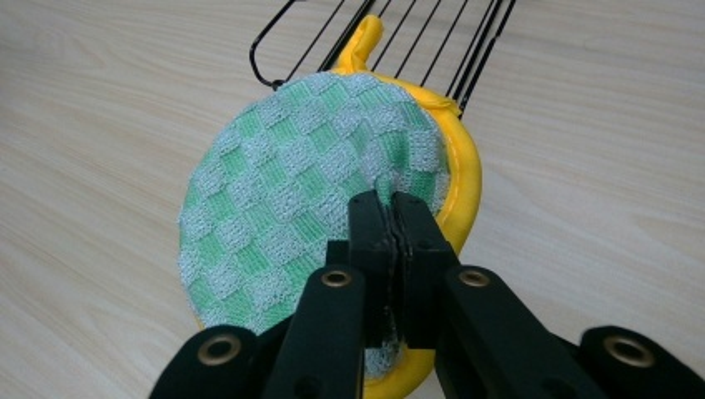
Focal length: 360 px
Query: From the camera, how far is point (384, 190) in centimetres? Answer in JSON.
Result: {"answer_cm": 10.6}
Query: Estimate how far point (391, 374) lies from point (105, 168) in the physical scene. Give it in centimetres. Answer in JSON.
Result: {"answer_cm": 29.1}
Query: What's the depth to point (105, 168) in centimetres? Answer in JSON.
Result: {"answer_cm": 28.7}
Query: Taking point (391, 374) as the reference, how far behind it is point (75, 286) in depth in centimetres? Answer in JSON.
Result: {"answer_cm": 14.8}
